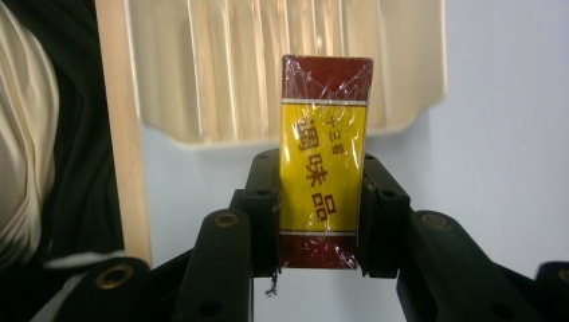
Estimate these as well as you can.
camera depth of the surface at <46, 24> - 311 millimeters
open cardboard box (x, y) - Not in view
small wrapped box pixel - <325, 161>
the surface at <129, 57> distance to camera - 300 millimeters
